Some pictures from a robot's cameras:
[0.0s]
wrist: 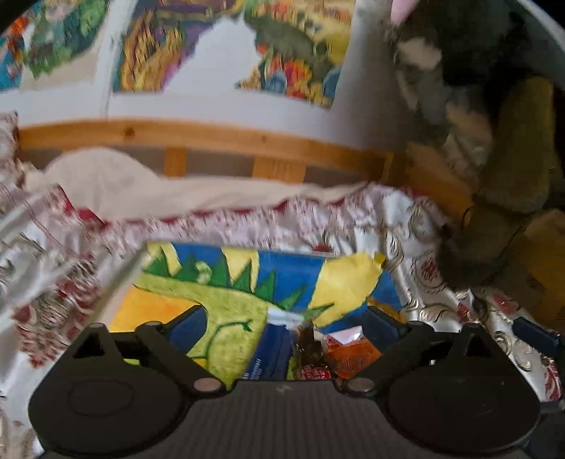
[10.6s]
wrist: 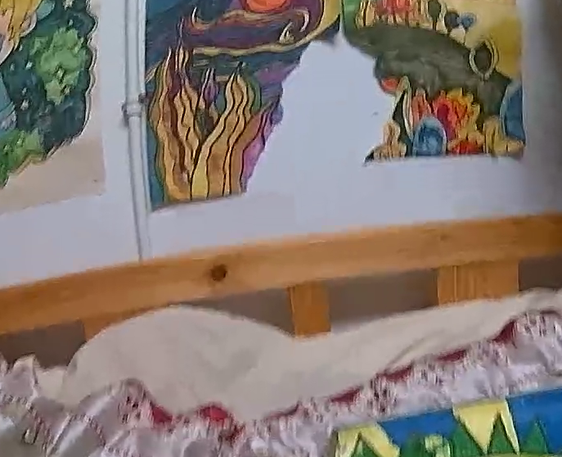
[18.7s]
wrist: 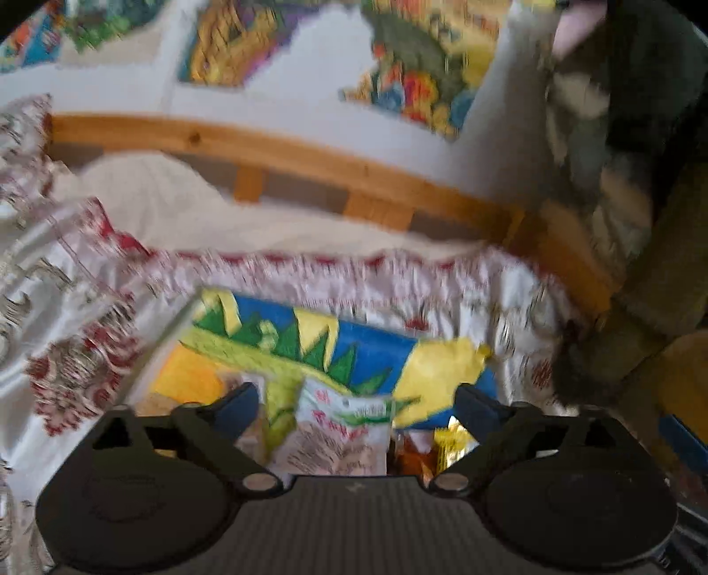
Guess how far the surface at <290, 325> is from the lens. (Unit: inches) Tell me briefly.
Looks like 15 inches.
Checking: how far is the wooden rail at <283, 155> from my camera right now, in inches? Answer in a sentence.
It's roughly 18 inches from the lens.
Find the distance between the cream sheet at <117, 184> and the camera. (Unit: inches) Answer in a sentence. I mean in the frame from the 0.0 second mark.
It's 16 inches away.
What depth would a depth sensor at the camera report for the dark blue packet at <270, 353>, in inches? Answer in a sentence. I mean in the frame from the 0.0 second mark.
I'd say 9 inches.
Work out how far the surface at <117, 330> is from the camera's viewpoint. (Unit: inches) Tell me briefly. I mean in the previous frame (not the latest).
Approximately 27 inches.
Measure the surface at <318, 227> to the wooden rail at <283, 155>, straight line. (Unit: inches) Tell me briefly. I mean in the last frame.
About 5 inches.
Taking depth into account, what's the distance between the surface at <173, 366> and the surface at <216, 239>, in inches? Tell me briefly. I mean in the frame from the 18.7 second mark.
Around 8 inches.
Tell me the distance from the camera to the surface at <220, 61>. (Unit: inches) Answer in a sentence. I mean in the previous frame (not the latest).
The depth is 31 inches.
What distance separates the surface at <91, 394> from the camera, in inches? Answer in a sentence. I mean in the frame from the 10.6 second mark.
It's about 22 inches away.
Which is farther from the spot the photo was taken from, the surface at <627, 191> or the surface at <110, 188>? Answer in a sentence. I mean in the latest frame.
The surface at <110, 188> is further.
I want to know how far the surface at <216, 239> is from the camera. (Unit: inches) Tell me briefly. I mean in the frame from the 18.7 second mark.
About 17 inches from the camera.
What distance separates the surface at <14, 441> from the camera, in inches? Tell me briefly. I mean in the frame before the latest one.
Somewhere near 20 inches.
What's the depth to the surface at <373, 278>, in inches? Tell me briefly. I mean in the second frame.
30 inches.
